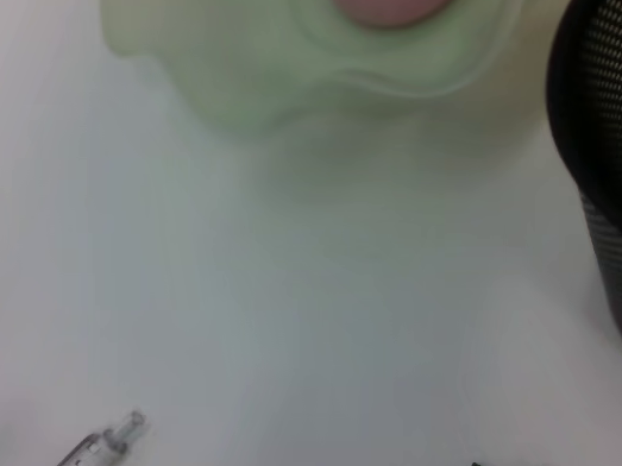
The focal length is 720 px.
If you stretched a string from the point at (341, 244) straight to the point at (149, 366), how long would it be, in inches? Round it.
3 inches.
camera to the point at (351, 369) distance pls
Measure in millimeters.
234 millimeters.
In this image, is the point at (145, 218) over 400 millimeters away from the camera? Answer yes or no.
No.
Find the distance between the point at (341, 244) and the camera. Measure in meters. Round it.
0.25 meters.
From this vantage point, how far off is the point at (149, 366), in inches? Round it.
11 inches.
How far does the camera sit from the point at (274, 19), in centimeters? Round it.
30 centimeters.
